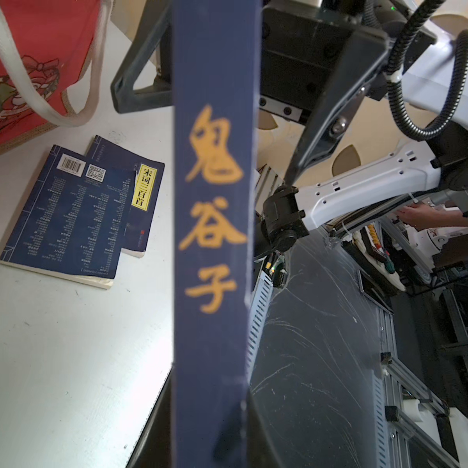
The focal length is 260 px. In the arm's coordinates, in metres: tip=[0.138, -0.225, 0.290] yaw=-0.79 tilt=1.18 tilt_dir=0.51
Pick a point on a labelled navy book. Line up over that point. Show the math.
Labelled navy book: at (144, 190)
Spot straight below the gripper: (70, 416)
Error right in the picture: about 0.026 m
Error up in the picture: about 0.309 m
Picture right, in the arm's axes = (cos(yaw), sin(yaw)) = (cos(-0.79), sin(-0.79)) = (0.704, -0.710)
Picture up, in the arm's axes = (-sin(yaw), cos(yaw)) = (0.710, 0.704)
Move = error right * picture right + error up * picture up = 0.026 * (0.704, -0.710) + 0.309 * (0.710, 0.704) = (0.238, 0.199) m
New position = tip + move = (0.138, -0.225) + (0.238, 0.199) = (0.376, -0.026) m
Distance to move = sqrt(0.238^2 + 0.199^2) = 0.310 m
Already lined up (within 0.02 m)? 0.310 >= 0.02, so no
